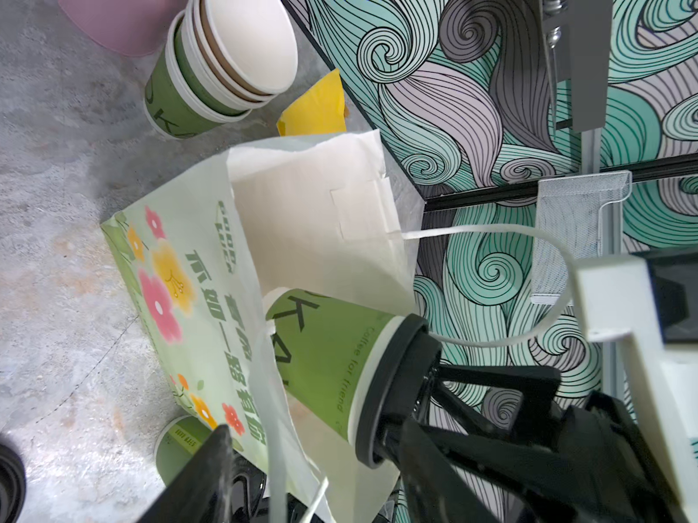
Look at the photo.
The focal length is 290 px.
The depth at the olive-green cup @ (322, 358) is 183 mm.
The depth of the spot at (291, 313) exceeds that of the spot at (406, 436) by 123 mm.
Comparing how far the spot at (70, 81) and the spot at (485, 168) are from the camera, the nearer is the spot at (70, 81).
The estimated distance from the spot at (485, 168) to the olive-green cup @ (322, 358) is 808 mm.
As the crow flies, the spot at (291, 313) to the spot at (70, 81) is 303 mm.
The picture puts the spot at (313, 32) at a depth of 567 mm.
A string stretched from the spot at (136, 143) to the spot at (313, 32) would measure 426 mm.
